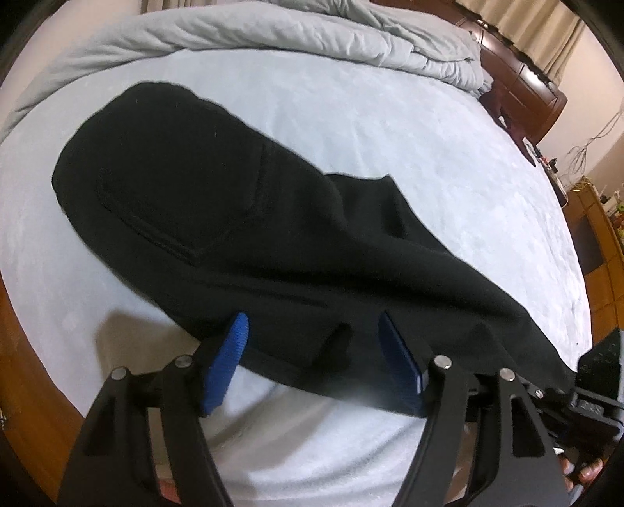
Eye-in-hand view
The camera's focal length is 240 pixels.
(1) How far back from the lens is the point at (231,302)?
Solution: Its depth is about 14.6 cm.
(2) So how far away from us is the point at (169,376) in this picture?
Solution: I'd estimate 6.0 cm.
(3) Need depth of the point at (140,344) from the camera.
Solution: Around 12.7 cm.
